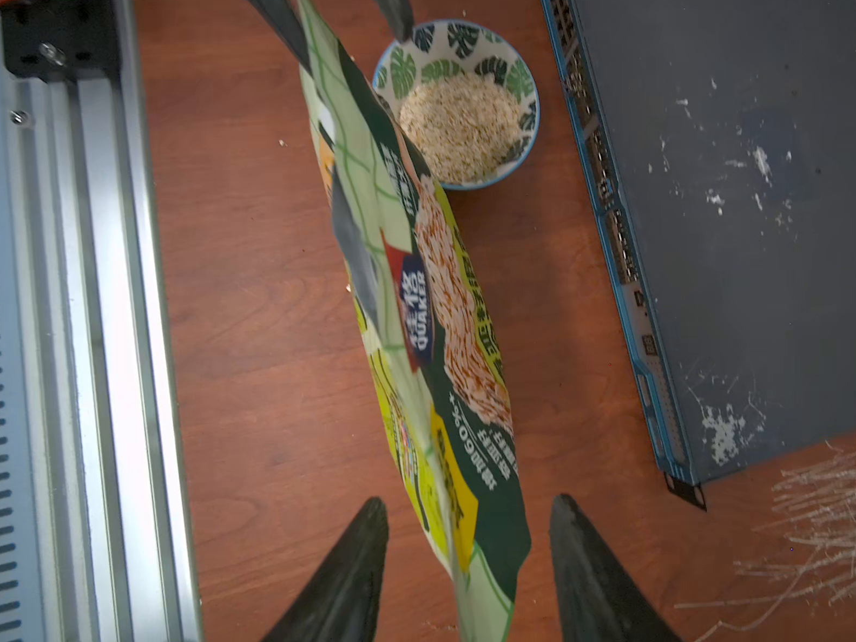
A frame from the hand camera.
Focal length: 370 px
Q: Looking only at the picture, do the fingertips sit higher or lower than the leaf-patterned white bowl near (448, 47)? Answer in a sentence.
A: In the picture, the fingertips appear lower than the leaf-patterned white bowl near (448, 47).
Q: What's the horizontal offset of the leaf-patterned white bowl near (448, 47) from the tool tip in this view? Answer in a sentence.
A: Lining my fingers up with the leaf-patterned white bowl takes a sideways move of 2.0 centimetres to the left.
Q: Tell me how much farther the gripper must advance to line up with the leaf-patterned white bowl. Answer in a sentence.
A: The forward distance from the fingertips along the gripper's axis to the leaf-patterned white bowl is 27.1 centimetres.
